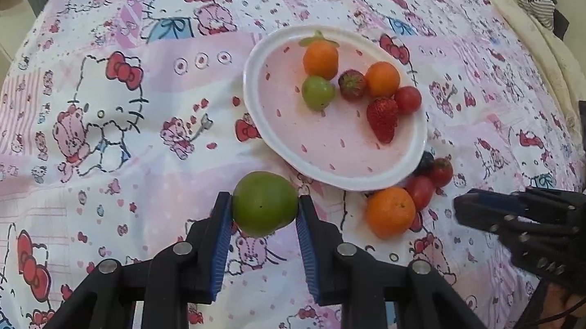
Please say whether the green fruit at (265,200) appears left or right of the patterned cloth at (117,136) in the photo.
(1) left
(2) right
2
To get to the patterned cloth at (117,136), does the green fruit at (265,200) need to travel up or down in the frame?
(1) up
(2) down
1
Along the camera's depth axis, is the patterned cloth at (117,136) farther or closer than the green fruit at (265,200)?
(1) farther
(2) closer
1
Hey, can you tell me if the green fruit at (265,200) is wider than 4 cm?
(1) No
(2) Yes
1
